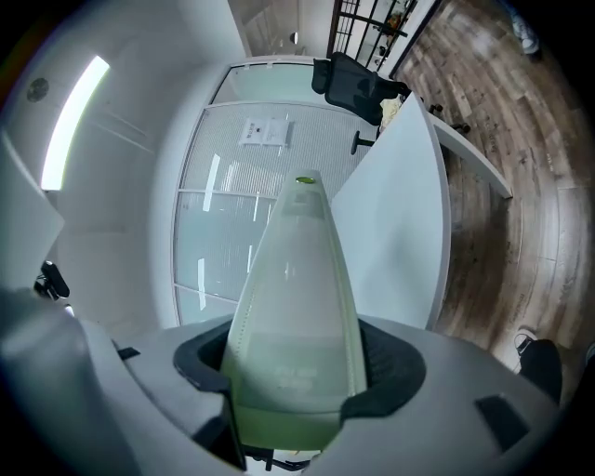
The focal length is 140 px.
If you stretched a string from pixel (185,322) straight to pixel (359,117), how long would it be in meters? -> Measured point to point, pixel (185,322) and pixel (359,117) are 3.1 meters apart.
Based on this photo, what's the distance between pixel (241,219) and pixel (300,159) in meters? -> Taking depth into account, pixel (241,219) and pixel (300,159) are 0.8 meters apart.
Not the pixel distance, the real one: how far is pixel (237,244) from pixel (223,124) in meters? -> The distance from pixel (237,244) to pixel (223,124) is 1.3 meters.
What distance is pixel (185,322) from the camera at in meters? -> Seen from the camera, pixel (185,322) lies at a depth of 1.4 meters.
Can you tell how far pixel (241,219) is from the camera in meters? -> Pixel (241,219) is at a depth of 1.2 meters.
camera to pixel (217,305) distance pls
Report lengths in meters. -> The camera sees pixel (217,305) at a depth of 1.3 meters.
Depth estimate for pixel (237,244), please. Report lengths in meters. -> The distance between the camera and pixel (237,244) comes out to 1.3 meters.
